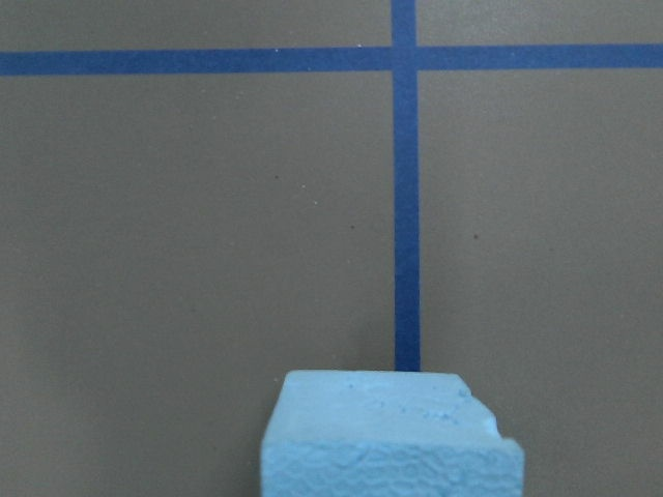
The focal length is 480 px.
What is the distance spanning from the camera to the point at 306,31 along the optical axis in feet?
0.634

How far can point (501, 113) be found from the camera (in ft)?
0.627

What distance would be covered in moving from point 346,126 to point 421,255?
59mm

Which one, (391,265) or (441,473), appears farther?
(391,265)

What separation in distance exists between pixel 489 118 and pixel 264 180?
0.306ft

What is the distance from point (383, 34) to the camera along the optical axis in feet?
0.633

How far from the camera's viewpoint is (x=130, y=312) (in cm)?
18.8

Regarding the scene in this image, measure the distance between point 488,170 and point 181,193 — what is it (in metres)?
0.122

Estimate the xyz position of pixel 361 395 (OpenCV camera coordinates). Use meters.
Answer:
(0.009, 0.043, 0.140)

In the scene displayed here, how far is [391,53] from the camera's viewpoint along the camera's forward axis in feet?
0.632

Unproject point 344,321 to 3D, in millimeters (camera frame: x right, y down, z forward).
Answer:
(5, 29, 188)

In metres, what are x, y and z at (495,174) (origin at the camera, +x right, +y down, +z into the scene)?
(0.065, -0.029, 0.190)

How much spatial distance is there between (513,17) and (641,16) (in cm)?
5.2

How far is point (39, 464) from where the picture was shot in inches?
7.31

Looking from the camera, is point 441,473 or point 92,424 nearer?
point 441,473

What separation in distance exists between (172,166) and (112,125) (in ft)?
0.097

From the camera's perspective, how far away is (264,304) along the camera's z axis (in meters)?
0.188

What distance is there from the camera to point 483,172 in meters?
0.190

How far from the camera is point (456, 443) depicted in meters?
0.113

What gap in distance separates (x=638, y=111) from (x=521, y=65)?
0.165 ft
